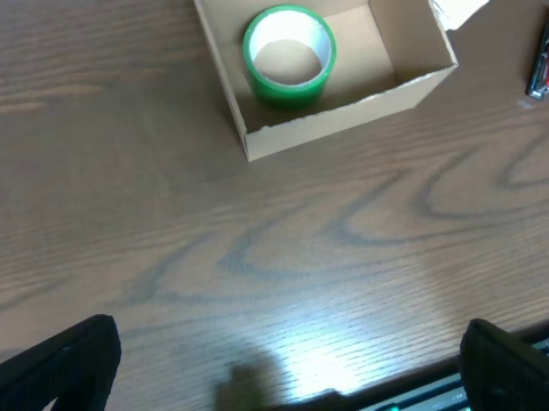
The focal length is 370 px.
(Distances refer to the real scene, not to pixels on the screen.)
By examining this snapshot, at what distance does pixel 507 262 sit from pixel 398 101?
0.686ft

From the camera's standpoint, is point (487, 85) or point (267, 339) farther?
point (487, 85)

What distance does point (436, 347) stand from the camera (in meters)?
0.373

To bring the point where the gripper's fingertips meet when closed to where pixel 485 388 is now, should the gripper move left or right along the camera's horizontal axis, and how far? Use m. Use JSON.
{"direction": "right", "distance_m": 0.046}

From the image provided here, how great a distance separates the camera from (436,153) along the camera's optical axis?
397 millimetres

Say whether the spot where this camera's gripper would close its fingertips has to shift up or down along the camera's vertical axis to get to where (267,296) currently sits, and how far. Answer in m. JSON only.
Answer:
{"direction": "down", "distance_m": 0.058}

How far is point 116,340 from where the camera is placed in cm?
9.7

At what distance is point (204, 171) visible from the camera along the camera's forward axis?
39.1 cm

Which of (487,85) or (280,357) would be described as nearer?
(280,357)

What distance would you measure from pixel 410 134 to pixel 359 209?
101 mm

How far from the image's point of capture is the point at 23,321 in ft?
1.214

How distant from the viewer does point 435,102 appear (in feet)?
1.326

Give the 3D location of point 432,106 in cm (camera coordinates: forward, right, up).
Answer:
(40.3, 17.5, 10.9)

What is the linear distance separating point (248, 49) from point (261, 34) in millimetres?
42

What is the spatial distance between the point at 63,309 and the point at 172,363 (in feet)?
0.394

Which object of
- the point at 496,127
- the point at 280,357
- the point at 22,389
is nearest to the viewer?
the point at 22,389

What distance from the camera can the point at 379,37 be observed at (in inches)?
16.22

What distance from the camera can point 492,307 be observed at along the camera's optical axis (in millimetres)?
379

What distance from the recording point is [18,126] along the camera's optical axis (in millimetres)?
393

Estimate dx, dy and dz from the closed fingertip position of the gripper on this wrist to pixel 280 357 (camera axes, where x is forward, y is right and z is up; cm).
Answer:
(27.5, 0.4, -11.8)

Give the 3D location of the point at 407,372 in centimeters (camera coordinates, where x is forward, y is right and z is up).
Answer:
(37.0, 13.6, -17.0)

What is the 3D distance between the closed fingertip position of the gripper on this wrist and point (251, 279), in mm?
287

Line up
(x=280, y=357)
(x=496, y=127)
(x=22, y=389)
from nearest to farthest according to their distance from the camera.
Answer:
(x=22, y=389), (x=280, y=357), (x=496, y=127)

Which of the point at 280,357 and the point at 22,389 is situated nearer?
the point at 22,389

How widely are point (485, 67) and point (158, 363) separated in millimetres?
473

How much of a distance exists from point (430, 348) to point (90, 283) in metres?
0.350

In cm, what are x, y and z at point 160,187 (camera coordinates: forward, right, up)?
(38.8, -11.7, 1.8)
